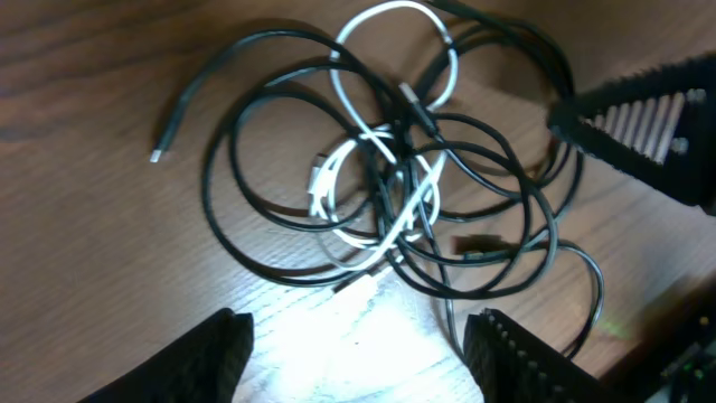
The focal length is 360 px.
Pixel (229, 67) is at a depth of 0.20 m.
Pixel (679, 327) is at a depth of 0.33 m.
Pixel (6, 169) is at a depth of 0.18 m.
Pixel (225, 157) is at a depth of 0.21 m.
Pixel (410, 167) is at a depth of 0.23 m.
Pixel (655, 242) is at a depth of 0.31 m.
